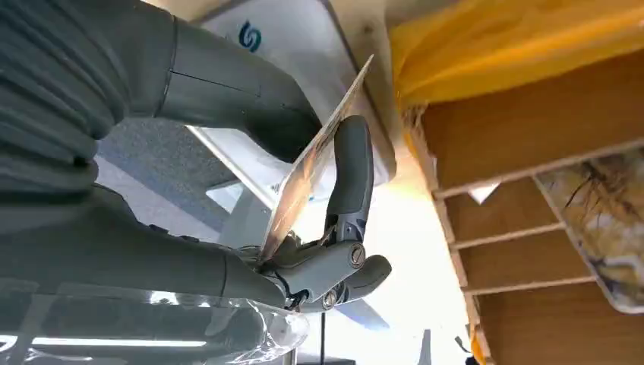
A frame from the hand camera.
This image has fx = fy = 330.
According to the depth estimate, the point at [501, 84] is 0.107 metres from the camera.
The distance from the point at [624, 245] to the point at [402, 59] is 0.095 metres.
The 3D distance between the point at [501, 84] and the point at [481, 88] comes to 0.006 metres.
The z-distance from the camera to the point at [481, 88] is 0.109 metres.
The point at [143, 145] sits 1.314 metres from the camera.
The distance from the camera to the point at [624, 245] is 0.092 metres.
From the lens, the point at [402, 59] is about 0.132 metres away.
